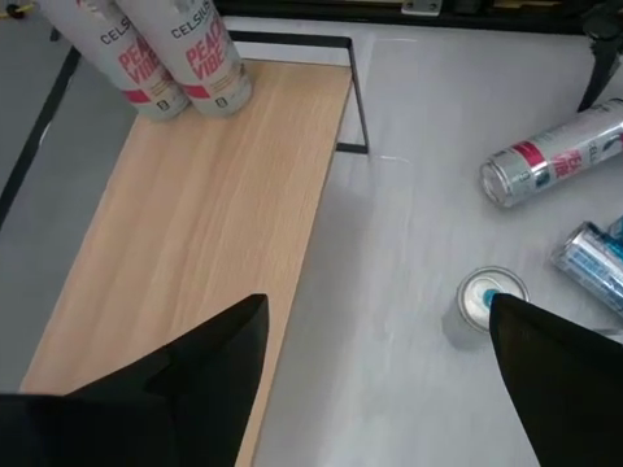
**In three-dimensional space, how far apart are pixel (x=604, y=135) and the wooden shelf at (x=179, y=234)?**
41.6 centimeters

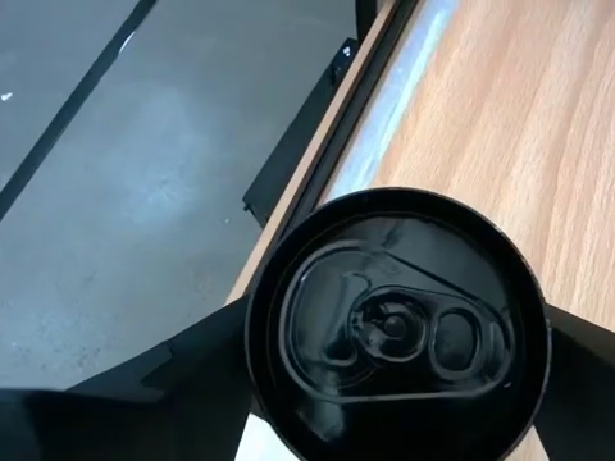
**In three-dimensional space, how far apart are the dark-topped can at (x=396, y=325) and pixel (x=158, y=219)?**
139.6 centimeters

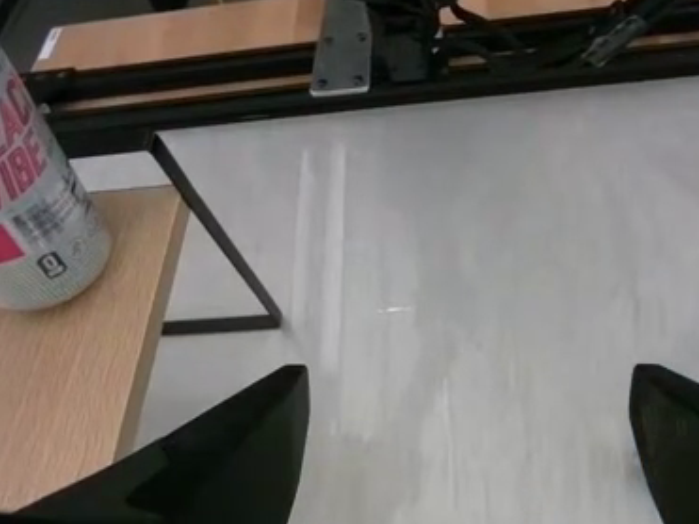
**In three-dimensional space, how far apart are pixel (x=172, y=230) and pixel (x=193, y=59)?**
34.7 centimeters

